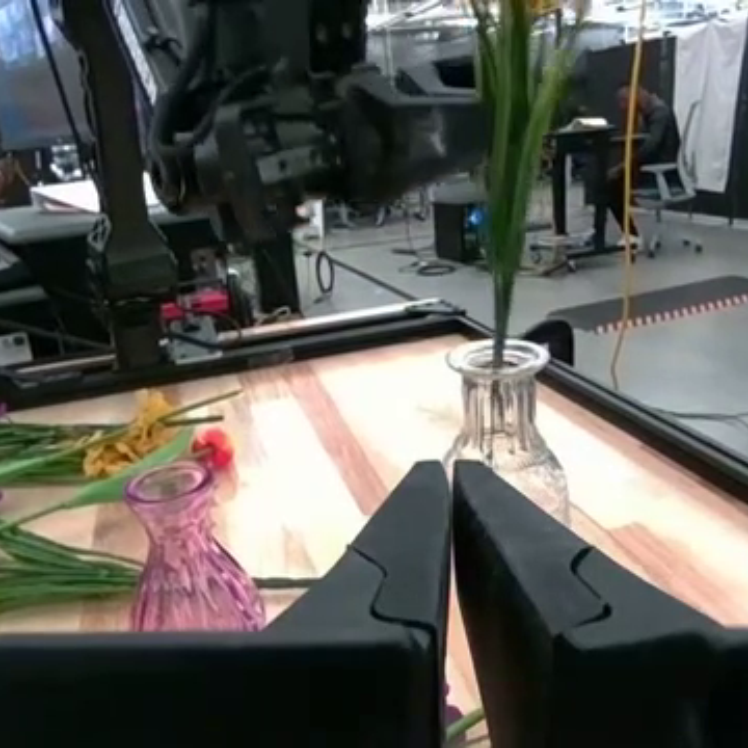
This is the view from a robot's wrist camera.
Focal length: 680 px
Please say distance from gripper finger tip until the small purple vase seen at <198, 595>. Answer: 222 millimetres
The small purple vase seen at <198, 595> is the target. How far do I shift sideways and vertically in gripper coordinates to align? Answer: 92 millimetres to the left; 137 millimetres down
